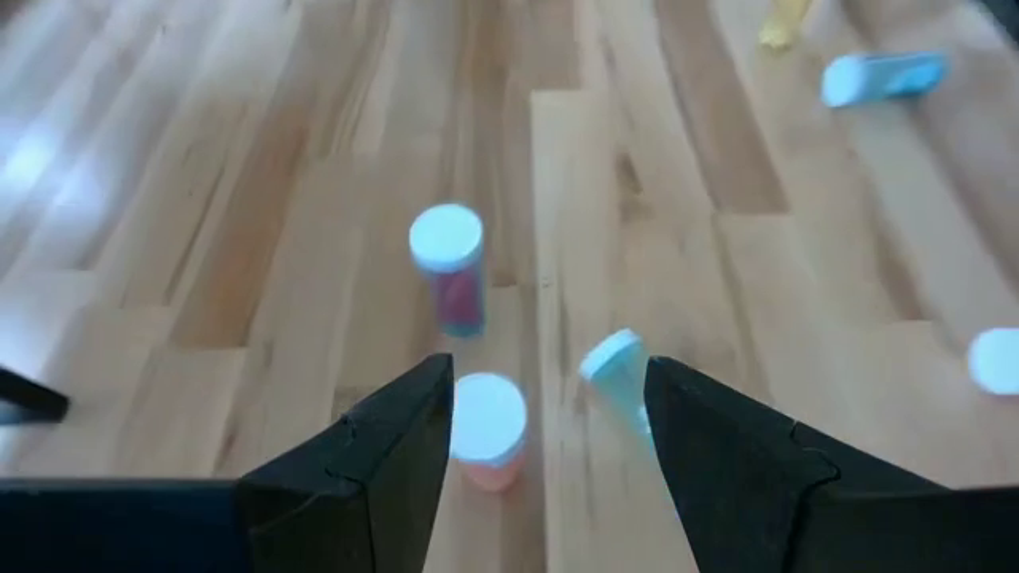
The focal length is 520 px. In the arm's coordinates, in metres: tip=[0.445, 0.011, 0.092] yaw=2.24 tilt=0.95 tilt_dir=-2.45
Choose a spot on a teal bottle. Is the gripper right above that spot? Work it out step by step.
Teal bottle: pixel (618, 370)
Spot straight below the gripper: (553, 495)
Error right in the picture ≈ 0.028 m
Error up in the picture ≈ 0.043 m
Picture right, in the arm's axes = (cos(yaw), sin(yaw)) = (cos(2.24), sin(2.24)) = (-0.620, 0.784)
Picture up, in the arm's axes = (-sin(yaw), cos(yaw)) = (-0.784, -0.620)
Move = error right · picture right + error up · picture up = 0.028 · (-0.620, 0.784) + 0.043 · (-0.784, -0.620) = (-0.051, -0.005) m
Goal = tip + move = (0.445, 0.011) + (-0.051, -0.005) = (0.394, 0.006) m
Length of the move = √((-0.051)² + (-0.005)²) = 0.051 m
Lined up (within 0.02 m)? 0.051 ≥ 0.02, so no
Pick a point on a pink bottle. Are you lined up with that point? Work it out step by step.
Pink bottle: pixel (488, 428)
Spot straight below the gripper: (553, 495)
Error right in the picture ≈ -0.019 m
Error up in the picture ≈ 0.005 m
Picture right, in the arm's axes = (cos(yaw), sin(yaw)) = (cos(2.24), sin(2.24)) = (-0.620, 0.784)
Picture up, in the arm's axes = (-sin(yaw), cos(yaw)) = (-0.784, -0.620)
Move = error right · picture right + error up · picture up = -0.019 · (-0.620, 0.784) + 0.005 · (-0.784, -0.620) = (0.008, -0.018) m
Goal = tip + move = (0.445, 0.011) + (0.008, -0.018) = (0.453, -0.007) m
Length of the move = √(0.008² + (-0.018)²) = 0.01970 m
Lined up (within 0.02 m)? 0.01970 < 0.02, so yes
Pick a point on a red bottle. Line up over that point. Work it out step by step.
Red bottle: pixel (449, 266)
Spot straight below the gripper: (553, 495)
Error right in the picture ≈ -0.035 m
Error up in the picture ≈ 0.064 m
Picture right, in the arm's axes = (cos(yaw), sin(yaw)) = (cos(2.24), sin(2.24)) = (-0.620, 0.784)
Picture up, in the arm's axes = (-sin(yaw), cos(yaw)) = (-0.784, -0.620)
Move = error right · picture right + error up · picture up = -0.035 · (-0.620, 0.784) + 0.064 · (-0.784, -0.620) = (-0.028, -0.067) m
Goal = tip + move = (0.445, 0.011) + (-0.028, -0.067) = (0.417, -0.056) m
Length of the move = √((-0.028)² + (-0.067)²) = 0.073 m
Already lined up (within 0.02 m)? 0.073 ≥ 0.02, so no
